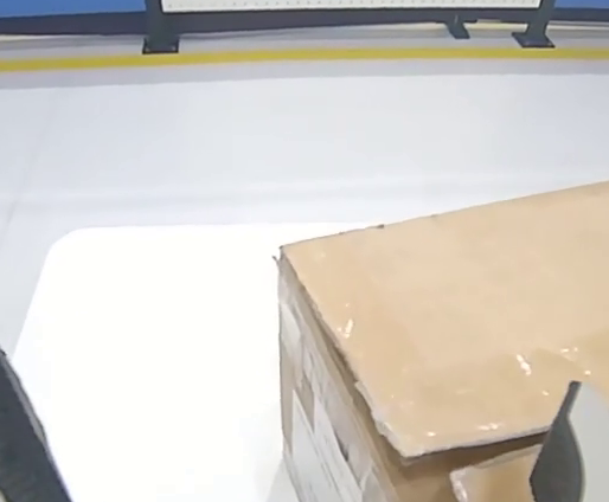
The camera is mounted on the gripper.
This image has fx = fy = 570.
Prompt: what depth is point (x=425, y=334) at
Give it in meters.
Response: 0.18 m

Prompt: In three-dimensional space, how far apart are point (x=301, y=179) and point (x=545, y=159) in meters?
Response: 0.74 m

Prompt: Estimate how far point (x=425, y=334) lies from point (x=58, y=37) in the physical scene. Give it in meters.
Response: 2.51 m

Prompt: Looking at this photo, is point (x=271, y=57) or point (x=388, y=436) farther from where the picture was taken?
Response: point (x=271, y=57)

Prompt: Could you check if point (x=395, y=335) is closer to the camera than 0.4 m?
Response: yes

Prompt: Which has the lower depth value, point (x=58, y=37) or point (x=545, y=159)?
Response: point (x=545, y=159)

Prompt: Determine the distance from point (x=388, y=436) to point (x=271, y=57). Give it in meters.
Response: 2.26 m

